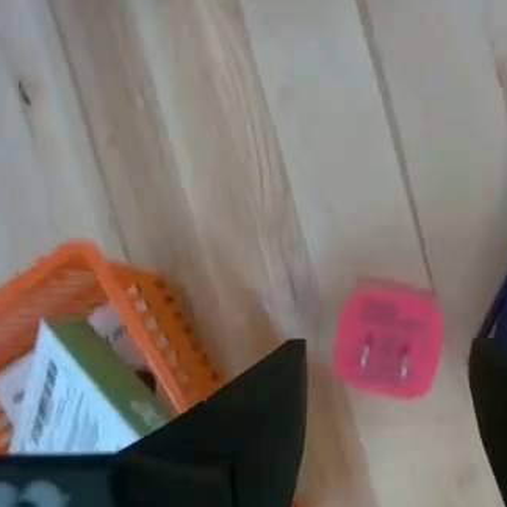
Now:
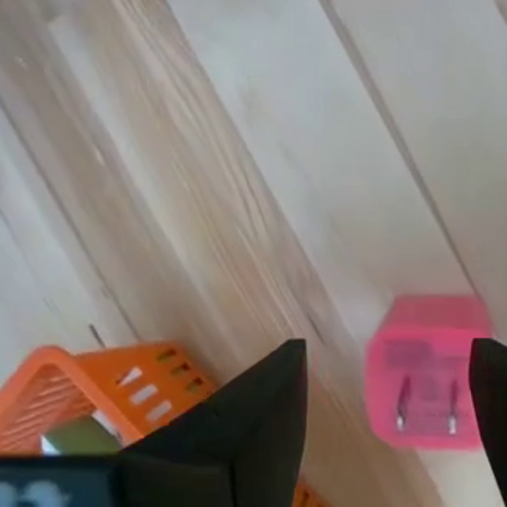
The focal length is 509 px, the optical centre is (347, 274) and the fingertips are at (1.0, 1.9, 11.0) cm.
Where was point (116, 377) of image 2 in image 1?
[125, 286]
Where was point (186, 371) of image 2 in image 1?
[171, 302]
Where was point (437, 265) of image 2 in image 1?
[406, 261]
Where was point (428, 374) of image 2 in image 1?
[389, 335]
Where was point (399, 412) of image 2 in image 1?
[360, 359]
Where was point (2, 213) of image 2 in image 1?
[31, 129]
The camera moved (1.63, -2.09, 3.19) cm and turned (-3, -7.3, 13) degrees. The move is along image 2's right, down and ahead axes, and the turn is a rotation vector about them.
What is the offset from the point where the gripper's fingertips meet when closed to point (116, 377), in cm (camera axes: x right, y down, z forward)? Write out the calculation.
In image 1: (125, 286)
Lens distortion: small
Corrected for the turn = (125, 286) rotated by (3, 7.3, -13) degrees = (203, 300)
Disparity in x = 203 - 116 = 87 px
Pixels from centre = 203 - 347 = -144 px
Depth = (focal length × move right - pixels from centre × move ahead) / disparity = (509 × 1.63 - (-144) × 3.19) / 87 = (829.67 - (-459.36)) / 87 = 1289.03 / 87 = 14.8 cm
Right of the camera = (x - centre x) × depth / focal length = (116 - 347) × 14.8 / 509 = -6.7 cm
Down from the camera = (y - centre y) × depth / focal length = (377 - 274) × 14.8 / 509 = 3.0 cm
Offset = (right, down, depth) - fingertips = (-6.7, 3.0, 14.8) - (1.0, 1.9, 11.0) = (-7.7, 1.1, 3.8) cm
Between the fingers? no
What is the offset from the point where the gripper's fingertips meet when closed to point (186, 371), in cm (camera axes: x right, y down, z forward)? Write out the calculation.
In image 1: (171, 302)
Lens distortion: small
Corrected for the turn = (171, 302) rotated by (3, 7.3, -13) degrees = (248, 305)
Disparity in y = 305 - 371 = -66 px
Pixels from centre = 305 - 274 = 31 px
Depth = (focal length × move down - pixels from centre × move ahead) / disparity = (509 × (-2.09) - 31 × 3.19) / (-66) = (-1063.81 - 98.89) / (-66) = -1162.7 / (-66) = 17.6 cm
Right of the camera = (x - centre x) × depth / focal length = (186 - 347) × 17.6 / 509 = -5.6 cm
Down from the camera = (y - centre y) × depth / focal length = (371 - 274) × 17.6 / 509 = 3.4 cm
Offset = (right, down, depth) - fingertips = (-5.6, 3.4, 17.6) - (1.0, 1.9, 11.0) = (-6.6, 1.5, 6.6) cm
Between the fingers? no
